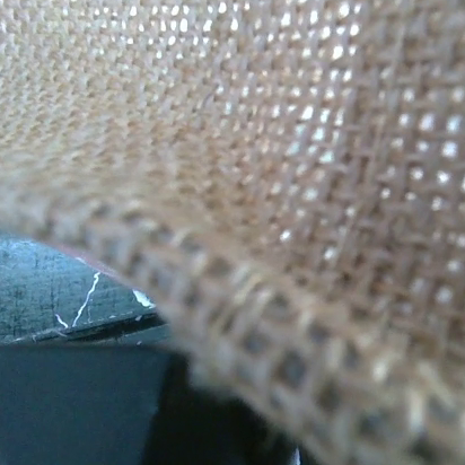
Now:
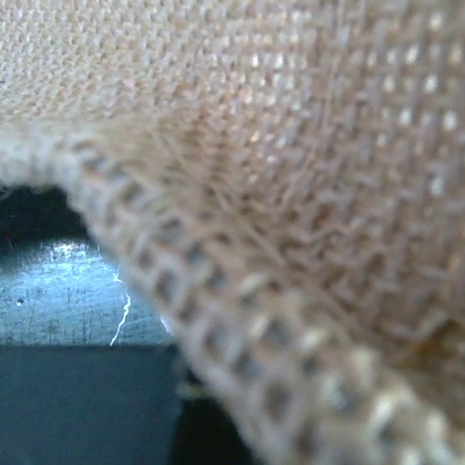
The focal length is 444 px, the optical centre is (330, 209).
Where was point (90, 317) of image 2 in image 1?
[59, 284]
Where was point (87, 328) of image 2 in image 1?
[55, 295]
